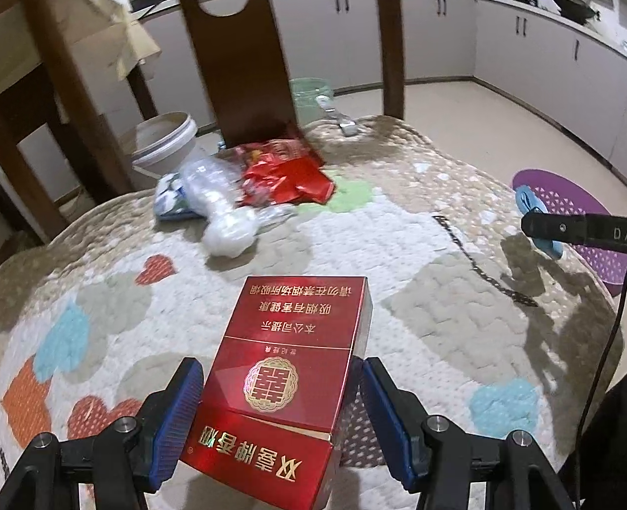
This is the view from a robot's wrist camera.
Is pixel (410, 312) located more distant from the camera compared to pixel (261, 132)?
No.

Work out how far pixel (525, 280) is from the camera's viewpoint. [m] Tell me briefly.
That's 0.209 metres.

Does the camera see pixel (224, 180) from a shorter distance than pixel (509, 441)?
No.

What's the camera's distance to pixel (281, 171) (m)? Tell me briefly.
Around 0.302 metres.

I want to know how far pixel (101, 336) is from the camera. [m] Tell me briefly.
0.209 metres from the camera.

